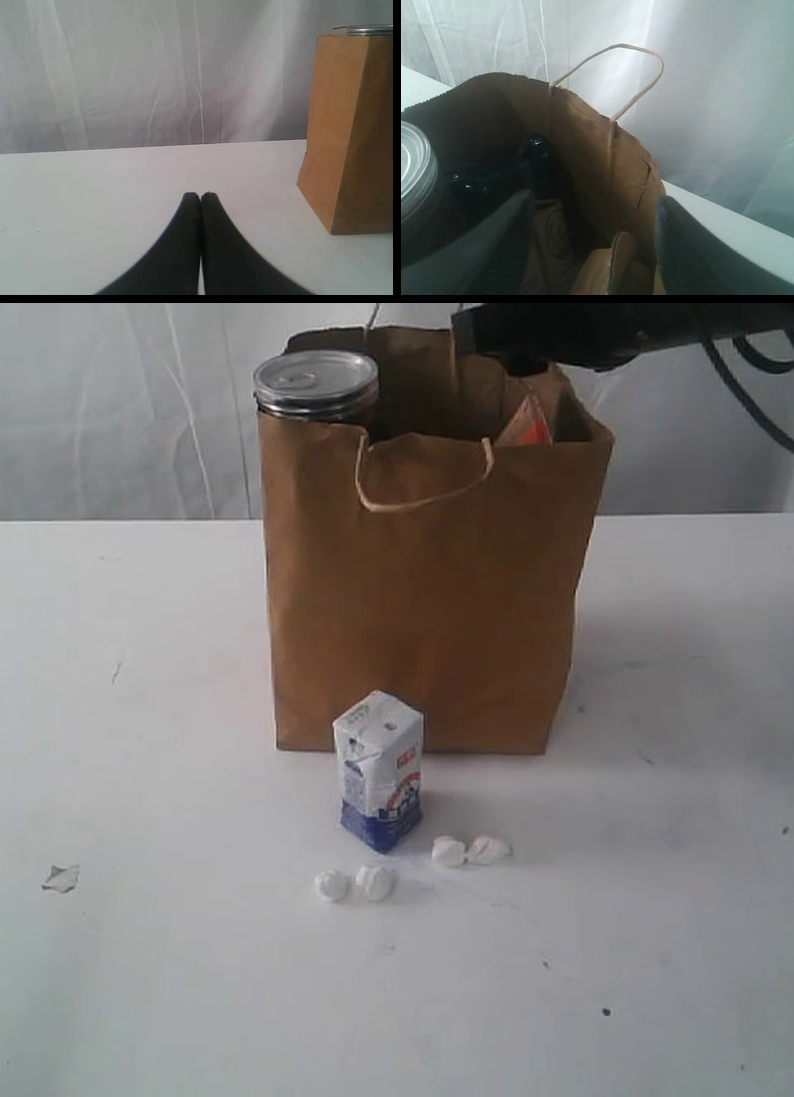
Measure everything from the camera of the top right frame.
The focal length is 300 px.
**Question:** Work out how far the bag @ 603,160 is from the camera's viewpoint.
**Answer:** 240 mm, roughly.

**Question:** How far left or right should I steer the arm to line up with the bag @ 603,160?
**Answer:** Best guess: 7 mm right.

